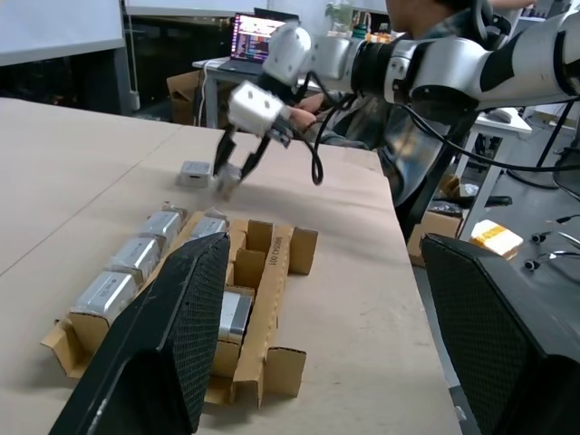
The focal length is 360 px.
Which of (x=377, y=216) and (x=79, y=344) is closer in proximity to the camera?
(x=79, y=344)

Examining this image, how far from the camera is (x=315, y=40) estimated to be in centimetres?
41.0

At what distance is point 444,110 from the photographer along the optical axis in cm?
36.5

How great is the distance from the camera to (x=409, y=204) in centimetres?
80.1

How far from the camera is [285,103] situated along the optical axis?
417mm

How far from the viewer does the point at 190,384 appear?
0.069 metres

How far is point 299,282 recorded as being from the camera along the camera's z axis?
344mm

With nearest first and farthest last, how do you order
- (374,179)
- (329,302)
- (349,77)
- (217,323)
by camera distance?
(217,323), (329,302), (349,77), (374,179)

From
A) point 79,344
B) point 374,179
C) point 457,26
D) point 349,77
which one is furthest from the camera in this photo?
point 457,26

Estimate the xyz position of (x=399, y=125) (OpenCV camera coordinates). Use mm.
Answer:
(237, -203, 774)

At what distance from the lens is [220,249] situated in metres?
0.096

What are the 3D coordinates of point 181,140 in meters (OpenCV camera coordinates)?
(-0.196, -0.141, 0.643)

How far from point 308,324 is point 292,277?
0.199 feet

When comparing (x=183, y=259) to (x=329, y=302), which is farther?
(x=329, y=302)

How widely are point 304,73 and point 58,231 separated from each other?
31.8cm

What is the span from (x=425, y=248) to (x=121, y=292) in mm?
221

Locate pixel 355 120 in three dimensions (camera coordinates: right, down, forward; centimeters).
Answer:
(15.8, -23.7, 86.1)

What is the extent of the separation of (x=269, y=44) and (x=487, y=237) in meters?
1.457

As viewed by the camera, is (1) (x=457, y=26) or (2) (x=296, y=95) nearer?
(2) (x=296, y=95)

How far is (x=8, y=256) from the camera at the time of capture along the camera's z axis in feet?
1.076

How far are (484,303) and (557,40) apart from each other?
1.049 ft

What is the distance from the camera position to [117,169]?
51.1cm

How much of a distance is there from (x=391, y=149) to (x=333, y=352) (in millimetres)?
590
